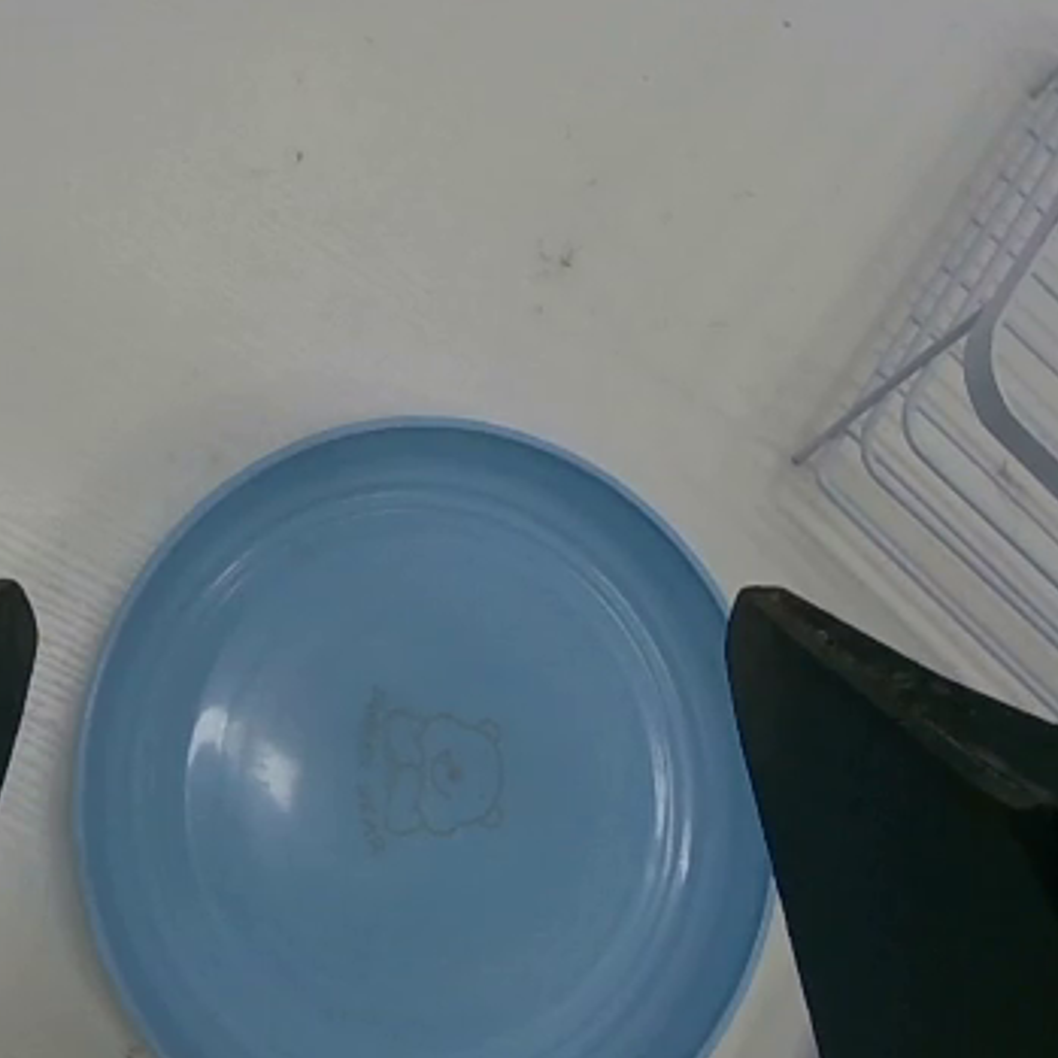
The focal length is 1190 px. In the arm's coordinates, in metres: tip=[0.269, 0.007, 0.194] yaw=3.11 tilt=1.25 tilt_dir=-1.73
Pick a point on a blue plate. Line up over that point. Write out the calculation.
Blue plate: pixel (425, 874)
Going straight down, the gripper lands at: (158, 748)
Gap right in the image ≈ 0.074 m
Gap up in the image ≈ -0.030 m
Image right, in the arm's axes = (cos(yaw), sin(yaw)) = (cos(3.11), sin(3.11)) = (-1.000, 0.032)
Image up, in the arm's axes = (-sin(yaw), cos(yaw)) = (-0.032, -1.000)
Move = gap right · image right + gap up · image up = 0.074 · (-1.000, 0.032) + (-0.030) · (-0.032, -1.000) = (-0.073, 0.032) m
New position = tip + move = (0.269, 0.007) + (-0.073, 0.032) = (0.196, 0.039) m
Distance to move = √((-0.073)² + 0.032²) = 0.080 m
Lined up to begin with (within 0.02 m)? 0.080 ≥ 0.02, so no
